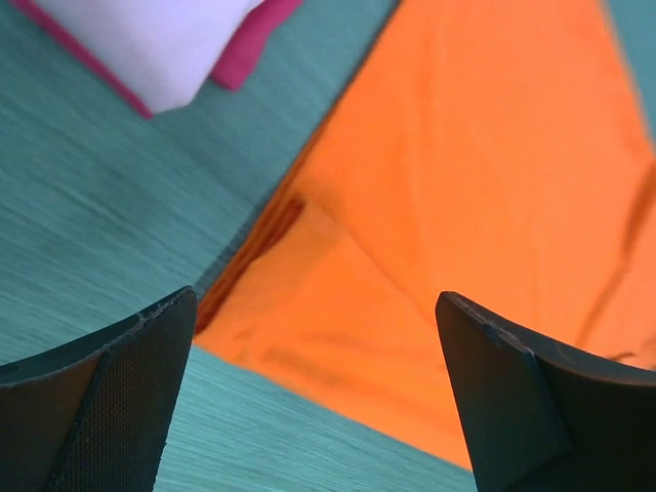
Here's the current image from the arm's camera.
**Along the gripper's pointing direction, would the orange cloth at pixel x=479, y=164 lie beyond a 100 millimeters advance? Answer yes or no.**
Yes.

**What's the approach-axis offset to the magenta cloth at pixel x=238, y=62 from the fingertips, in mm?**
Approximately 79 millimeters.

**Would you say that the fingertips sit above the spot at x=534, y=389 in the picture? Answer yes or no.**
Yes.

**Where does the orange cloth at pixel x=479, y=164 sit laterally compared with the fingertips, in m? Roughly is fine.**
Right by 0.11 meters.

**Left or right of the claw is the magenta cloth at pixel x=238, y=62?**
Left.

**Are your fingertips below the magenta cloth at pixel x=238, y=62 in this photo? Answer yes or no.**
Yes.

